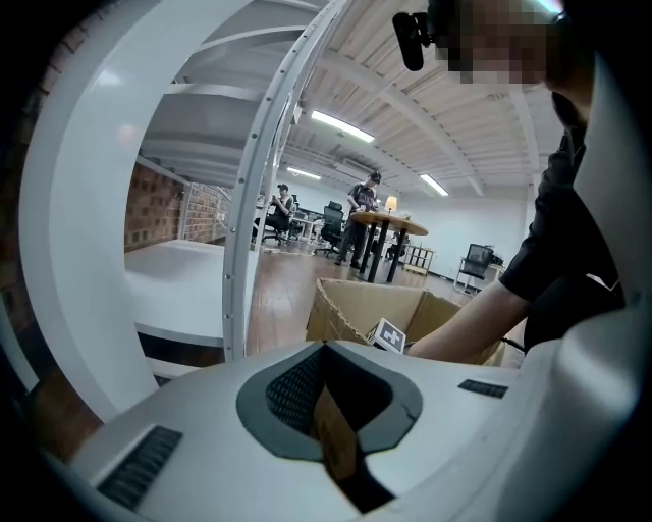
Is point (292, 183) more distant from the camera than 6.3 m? Nope.
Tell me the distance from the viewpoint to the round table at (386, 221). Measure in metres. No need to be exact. 1.55 m.
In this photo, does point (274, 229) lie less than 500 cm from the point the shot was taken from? Yep.
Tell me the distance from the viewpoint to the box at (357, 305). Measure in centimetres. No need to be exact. 39 cm.
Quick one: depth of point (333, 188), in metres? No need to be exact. 4.60 m.
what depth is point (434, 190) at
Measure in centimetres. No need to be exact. 399 cm.
